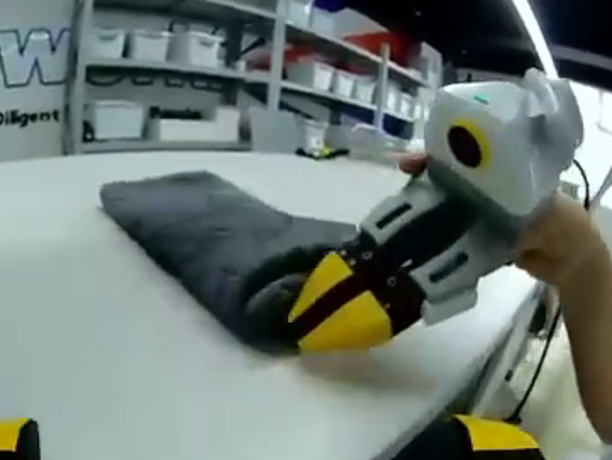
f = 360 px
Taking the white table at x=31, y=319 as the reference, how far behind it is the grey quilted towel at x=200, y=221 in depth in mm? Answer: 138
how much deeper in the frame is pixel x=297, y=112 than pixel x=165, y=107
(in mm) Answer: 1028
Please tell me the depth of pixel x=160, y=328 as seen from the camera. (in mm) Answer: 191
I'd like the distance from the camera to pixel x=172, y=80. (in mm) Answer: 2720
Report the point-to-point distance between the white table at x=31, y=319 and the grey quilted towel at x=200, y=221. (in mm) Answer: 168
